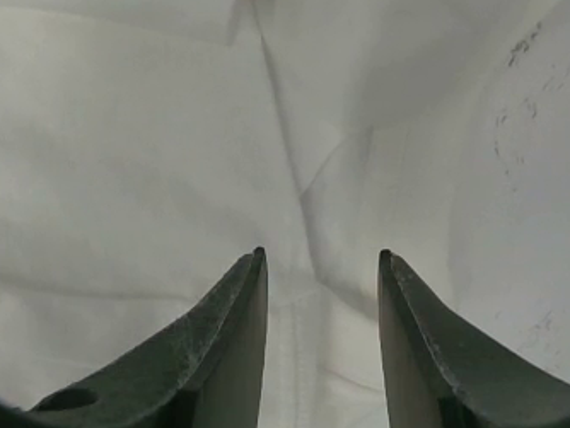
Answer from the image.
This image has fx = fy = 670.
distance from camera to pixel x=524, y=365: 86 mm
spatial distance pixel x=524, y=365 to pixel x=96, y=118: 139 mm
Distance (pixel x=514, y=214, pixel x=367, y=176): 51 mm
